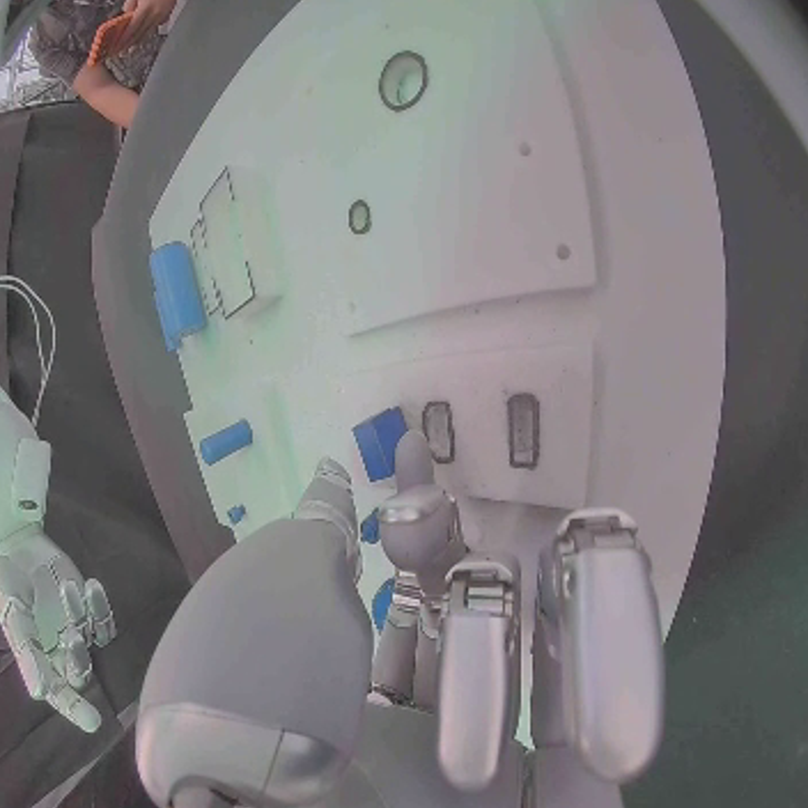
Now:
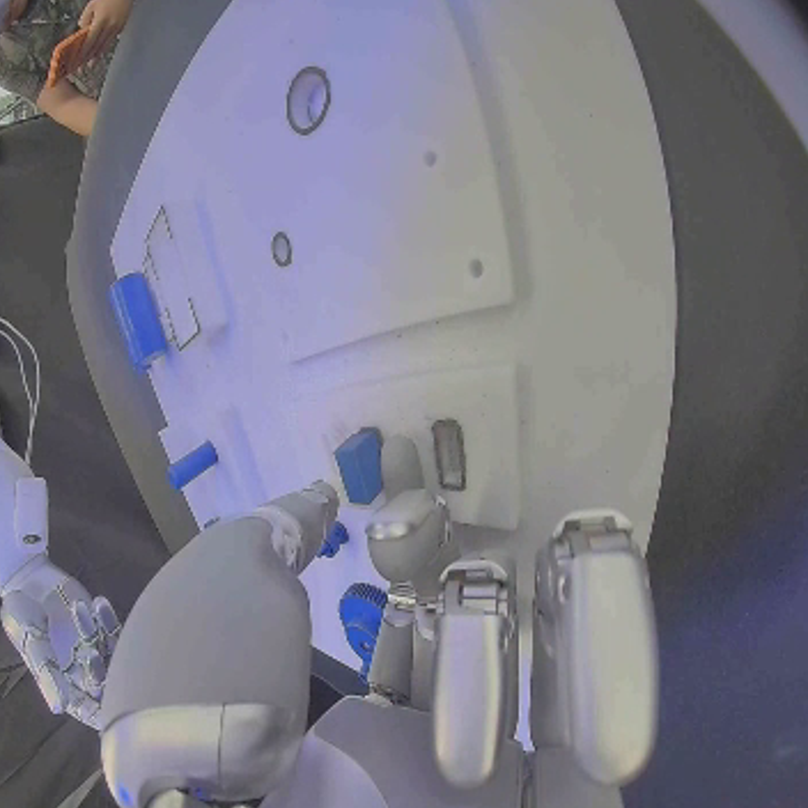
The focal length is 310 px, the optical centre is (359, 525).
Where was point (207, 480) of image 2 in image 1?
[236, 463]
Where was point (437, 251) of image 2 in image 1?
[526, 232]
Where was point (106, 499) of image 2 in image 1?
[113, 490]
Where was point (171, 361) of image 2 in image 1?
[207, 337]
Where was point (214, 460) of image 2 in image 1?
[248, 440]
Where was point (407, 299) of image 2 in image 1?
[493, 274]
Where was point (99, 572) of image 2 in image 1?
[98, 562]
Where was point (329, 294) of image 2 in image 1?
[409, 264]
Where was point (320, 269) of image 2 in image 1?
[401, 238]
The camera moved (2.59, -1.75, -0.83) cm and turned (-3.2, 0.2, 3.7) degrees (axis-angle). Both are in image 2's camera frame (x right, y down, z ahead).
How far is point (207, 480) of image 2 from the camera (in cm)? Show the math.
In image 1: (236, 463)
Lens distortion: too large to triangulate
Depth by eye ≈ 25.8 cm
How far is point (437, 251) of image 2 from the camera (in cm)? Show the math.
In image 1: (526, 232)
Lens distortion: too large to triangulate
Depth by eye ≈ 8.1 cm
